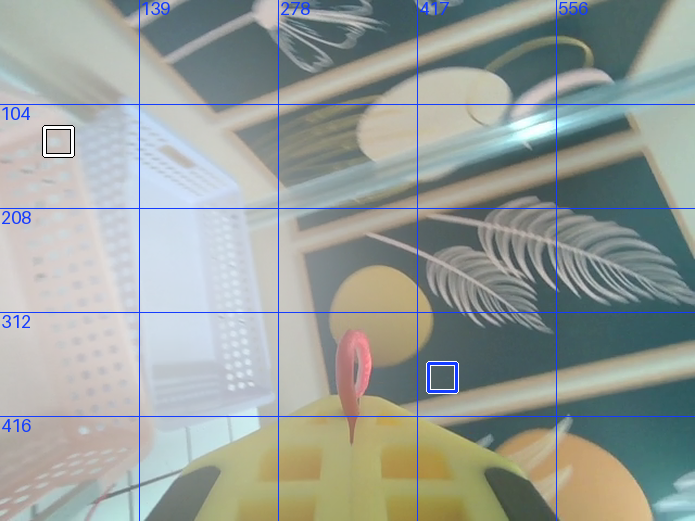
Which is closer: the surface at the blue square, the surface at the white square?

the surface at the white square

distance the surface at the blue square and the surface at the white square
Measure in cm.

60.6 centimeters

